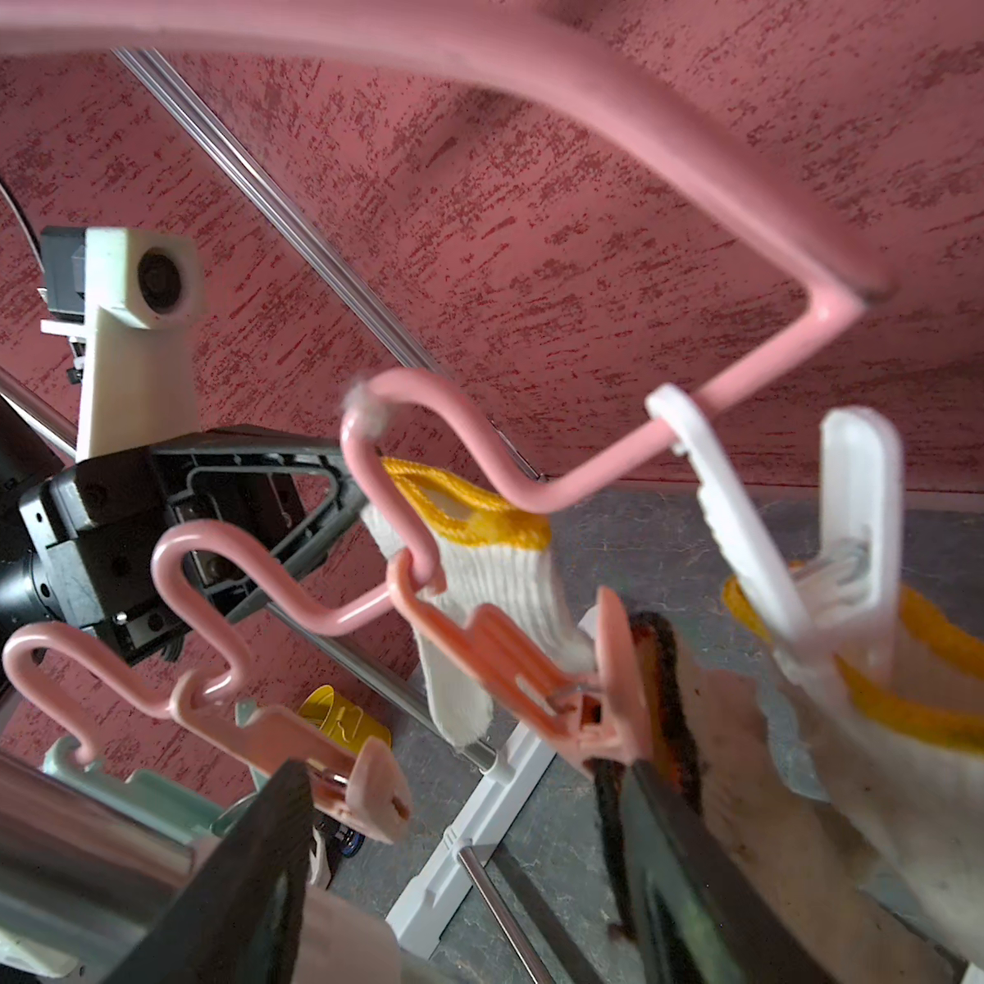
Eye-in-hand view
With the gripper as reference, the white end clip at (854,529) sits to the right.
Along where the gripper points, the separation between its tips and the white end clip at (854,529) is 25 millimeters.
